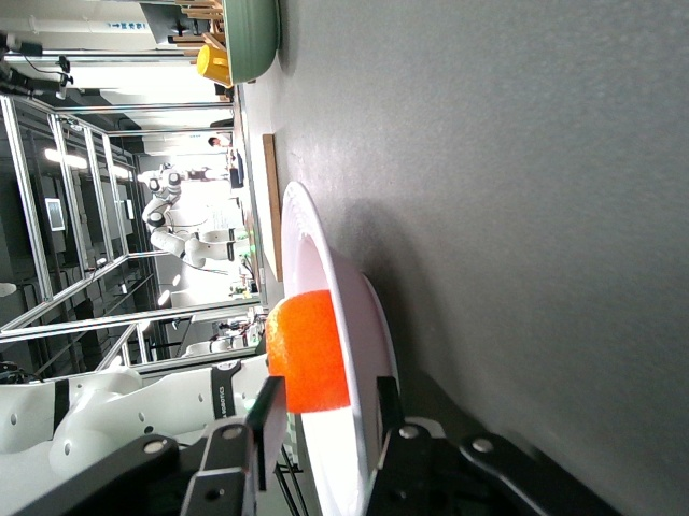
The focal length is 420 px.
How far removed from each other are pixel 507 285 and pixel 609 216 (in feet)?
0.120

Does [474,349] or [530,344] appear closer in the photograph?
[530,344]

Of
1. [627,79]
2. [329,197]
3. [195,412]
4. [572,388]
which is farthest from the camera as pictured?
[195,412]

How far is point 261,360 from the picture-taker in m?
0.804

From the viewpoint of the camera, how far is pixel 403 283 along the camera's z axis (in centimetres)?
18.2

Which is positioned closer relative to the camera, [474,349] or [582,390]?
[582,390]

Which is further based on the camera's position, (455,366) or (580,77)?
(455,366)

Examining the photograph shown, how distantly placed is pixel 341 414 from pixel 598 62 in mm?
251

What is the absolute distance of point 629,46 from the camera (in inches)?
2.76

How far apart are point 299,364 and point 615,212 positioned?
0.515 feet

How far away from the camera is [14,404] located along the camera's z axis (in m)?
0.668

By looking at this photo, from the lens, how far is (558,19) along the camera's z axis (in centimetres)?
8.4

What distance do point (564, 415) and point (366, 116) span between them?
0.157m

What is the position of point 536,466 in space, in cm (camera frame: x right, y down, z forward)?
(4.6, 5.0, 10.0)

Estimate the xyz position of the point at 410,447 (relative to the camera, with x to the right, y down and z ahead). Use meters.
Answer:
(0.017, 0.050, 0.110)

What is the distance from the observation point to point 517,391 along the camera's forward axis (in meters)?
0.111

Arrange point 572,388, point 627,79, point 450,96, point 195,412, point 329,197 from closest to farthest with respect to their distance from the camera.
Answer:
point 627,79 < point 572,388 < point 450,96 < point 329,197 < point 195,412

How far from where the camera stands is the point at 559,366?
0.311ft

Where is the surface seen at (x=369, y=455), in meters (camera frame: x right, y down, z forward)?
(0.008, 0.068, 0.143)

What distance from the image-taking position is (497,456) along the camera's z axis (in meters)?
0.103

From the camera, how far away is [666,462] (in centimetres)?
7.2

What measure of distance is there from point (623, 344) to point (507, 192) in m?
0.045

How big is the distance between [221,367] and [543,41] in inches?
31.13
